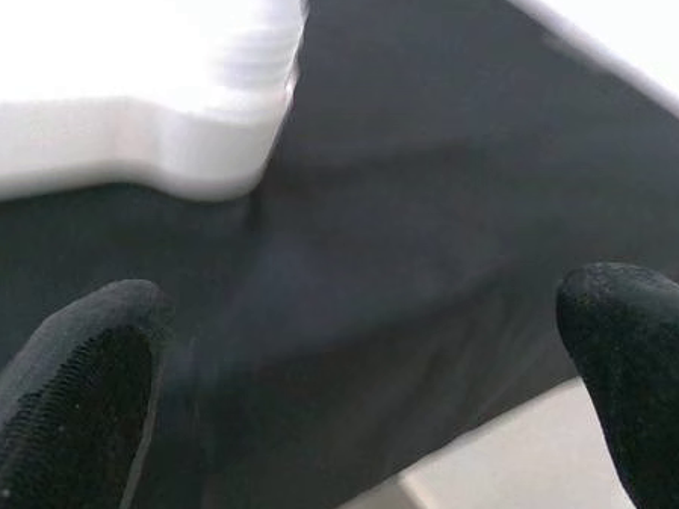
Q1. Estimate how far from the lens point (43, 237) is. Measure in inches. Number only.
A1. 6.9

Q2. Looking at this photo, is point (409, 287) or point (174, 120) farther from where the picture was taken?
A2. point (409, 287)

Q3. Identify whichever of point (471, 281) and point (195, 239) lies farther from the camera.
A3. point (471, 281)

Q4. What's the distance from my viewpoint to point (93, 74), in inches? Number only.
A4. 7.3

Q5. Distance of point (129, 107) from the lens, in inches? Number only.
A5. 7.2

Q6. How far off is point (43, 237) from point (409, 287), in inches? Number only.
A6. 4.8

